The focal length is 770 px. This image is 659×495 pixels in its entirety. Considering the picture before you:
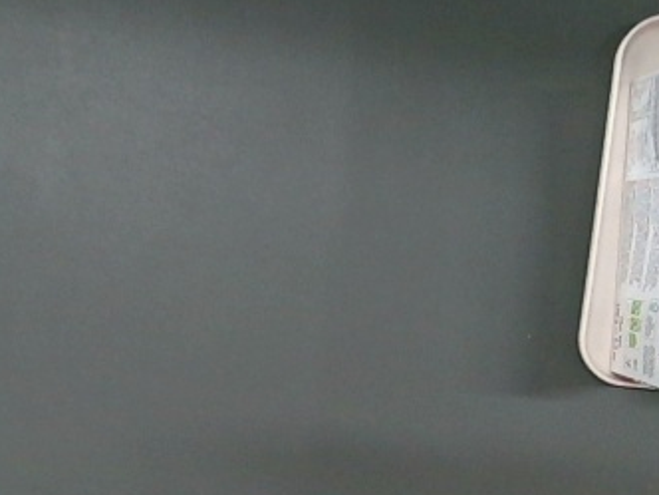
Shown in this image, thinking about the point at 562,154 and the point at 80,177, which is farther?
the point at 562,154

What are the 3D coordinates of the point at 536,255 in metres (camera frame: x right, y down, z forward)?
(0.149, 0.007, 0.589)

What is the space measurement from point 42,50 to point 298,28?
0.18 m

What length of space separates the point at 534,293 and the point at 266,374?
205 mm

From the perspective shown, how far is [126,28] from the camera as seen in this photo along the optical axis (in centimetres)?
55.1

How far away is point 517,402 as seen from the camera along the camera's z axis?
587mm

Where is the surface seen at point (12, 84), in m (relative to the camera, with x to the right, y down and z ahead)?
(-0.229, -0.118, 0.541)

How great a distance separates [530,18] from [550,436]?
304 millimetres

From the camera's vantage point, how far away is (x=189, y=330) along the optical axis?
21.90 inches

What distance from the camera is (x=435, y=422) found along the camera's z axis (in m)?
0.58

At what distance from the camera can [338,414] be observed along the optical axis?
1.869ft

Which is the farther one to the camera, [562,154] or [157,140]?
[562,154]

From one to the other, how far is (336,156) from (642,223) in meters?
0.22

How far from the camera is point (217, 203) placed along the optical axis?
0.56m

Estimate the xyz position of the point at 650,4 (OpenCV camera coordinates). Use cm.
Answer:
(22.5, -17.1, 60.0)

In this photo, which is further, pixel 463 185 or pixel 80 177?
pixel 463 185

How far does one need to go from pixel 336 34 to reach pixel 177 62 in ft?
0.38

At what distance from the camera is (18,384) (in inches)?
21.27

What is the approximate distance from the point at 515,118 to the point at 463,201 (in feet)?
0.23

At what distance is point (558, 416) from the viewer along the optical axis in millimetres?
591

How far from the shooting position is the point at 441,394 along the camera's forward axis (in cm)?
58.0
